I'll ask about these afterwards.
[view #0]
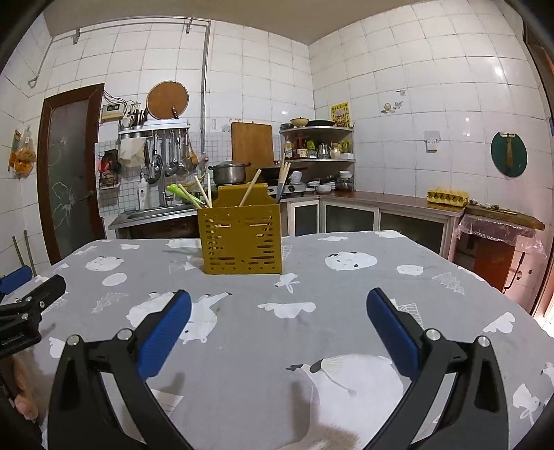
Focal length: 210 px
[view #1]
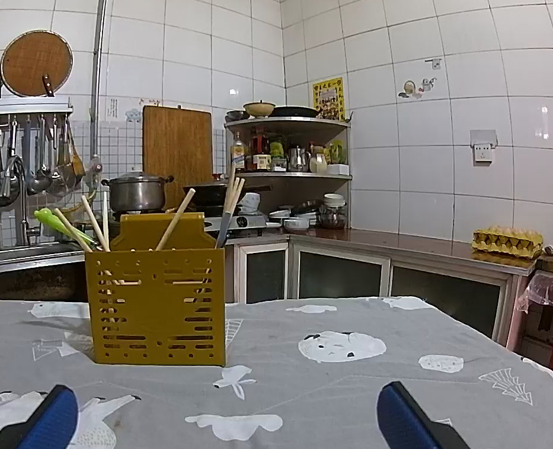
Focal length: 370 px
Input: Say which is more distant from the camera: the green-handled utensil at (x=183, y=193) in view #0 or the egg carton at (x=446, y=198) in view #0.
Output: The egg carton
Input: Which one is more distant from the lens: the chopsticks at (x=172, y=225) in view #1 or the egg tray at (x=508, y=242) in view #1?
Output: The egg tray
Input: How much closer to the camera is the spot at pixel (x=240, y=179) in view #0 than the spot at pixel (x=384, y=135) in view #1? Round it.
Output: 0.5 m
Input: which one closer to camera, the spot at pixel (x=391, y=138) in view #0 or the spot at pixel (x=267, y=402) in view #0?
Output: The spot at pixel (x=267, y=402) in view #0
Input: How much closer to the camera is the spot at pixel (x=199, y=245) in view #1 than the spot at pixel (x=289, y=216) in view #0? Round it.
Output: 1.1 m
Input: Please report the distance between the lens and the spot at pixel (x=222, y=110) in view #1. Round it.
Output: 2.2 m
